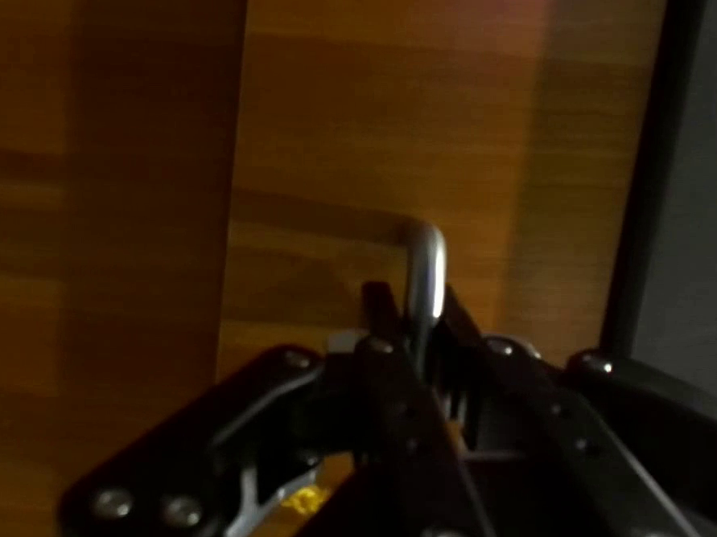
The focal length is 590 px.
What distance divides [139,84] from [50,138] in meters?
0.03

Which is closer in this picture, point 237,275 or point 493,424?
point 493,424

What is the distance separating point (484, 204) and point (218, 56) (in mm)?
90

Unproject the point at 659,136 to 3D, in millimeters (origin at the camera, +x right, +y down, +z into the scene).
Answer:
(79, -35, 165)

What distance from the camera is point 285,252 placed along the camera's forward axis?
17.7 centimetres

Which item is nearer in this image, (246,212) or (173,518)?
(173,518)

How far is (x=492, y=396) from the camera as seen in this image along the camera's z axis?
0.384ft

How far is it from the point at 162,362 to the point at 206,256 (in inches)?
1.52

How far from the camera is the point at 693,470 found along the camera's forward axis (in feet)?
0.36

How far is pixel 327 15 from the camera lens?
16.5 cm

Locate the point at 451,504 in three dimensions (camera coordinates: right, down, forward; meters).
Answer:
(0.012, 0.030, 0.076)

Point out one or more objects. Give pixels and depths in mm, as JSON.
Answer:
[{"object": "brown wooden drawer", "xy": [376, 125], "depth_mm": 170}]

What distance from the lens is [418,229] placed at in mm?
165

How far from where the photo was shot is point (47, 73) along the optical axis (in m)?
0.17

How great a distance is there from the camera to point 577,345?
0.589 feet

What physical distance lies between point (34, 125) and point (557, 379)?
0.17m

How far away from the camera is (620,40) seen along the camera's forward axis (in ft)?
0.54

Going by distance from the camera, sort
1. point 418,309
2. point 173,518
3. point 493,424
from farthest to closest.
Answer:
point 418,309 → point 493,424 → point 173,518
